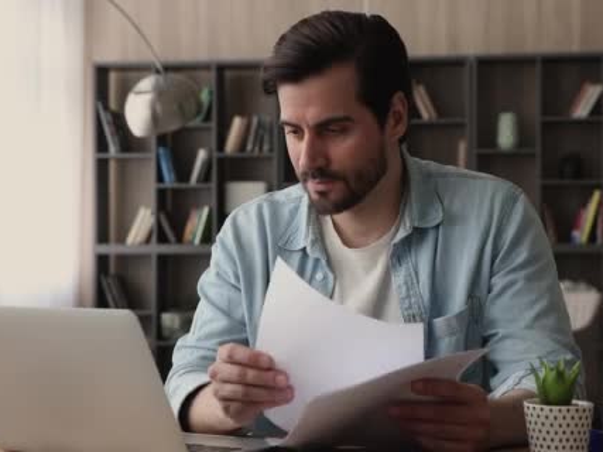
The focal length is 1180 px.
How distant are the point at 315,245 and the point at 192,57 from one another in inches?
186

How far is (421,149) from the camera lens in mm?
6423

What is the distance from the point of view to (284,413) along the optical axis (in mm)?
1750

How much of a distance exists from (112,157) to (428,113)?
5.72ft

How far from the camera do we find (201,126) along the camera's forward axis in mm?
6400

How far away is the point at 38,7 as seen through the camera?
6151mm

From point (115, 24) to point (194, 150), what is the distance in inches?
34.2

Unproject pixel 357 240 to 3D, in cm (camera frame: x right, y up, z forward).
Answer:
(10, -3, 216)

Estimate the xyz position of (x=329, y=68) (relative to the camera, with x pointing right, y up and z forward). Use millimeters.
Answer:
(49, 271, 2032)

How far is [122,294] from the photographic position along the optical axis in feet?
21.7

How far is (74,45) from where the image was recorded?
653 centimetres

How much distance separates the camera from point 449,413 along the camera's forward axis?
5.05 ft

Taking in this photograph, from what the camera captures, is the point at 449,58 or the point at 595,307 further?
the point at 449,58

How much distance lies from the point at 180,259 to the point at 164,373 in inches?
25.8

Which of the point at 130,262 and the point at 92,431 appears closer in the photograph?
the point at 92,431

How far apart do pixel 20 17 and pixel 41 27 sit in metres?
0.23

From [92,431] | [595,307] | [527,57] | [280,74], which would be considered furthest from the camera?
[527,57]

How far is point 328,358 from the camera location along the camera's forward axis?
5.29 feet

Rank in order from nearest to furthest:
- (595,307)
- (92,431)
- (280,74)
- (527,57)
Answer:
(92,431) → (280,74) → (595,307) → (527,57)

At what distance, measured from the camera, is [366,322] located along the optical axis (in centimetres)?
158

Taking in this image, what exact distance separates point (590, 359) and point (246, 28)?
3.87 m

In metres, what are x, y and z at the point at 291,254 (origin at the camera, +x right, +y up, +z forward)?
(-0.02, -0.05, 2.14)

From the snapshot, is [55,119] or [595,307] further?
[55,119]
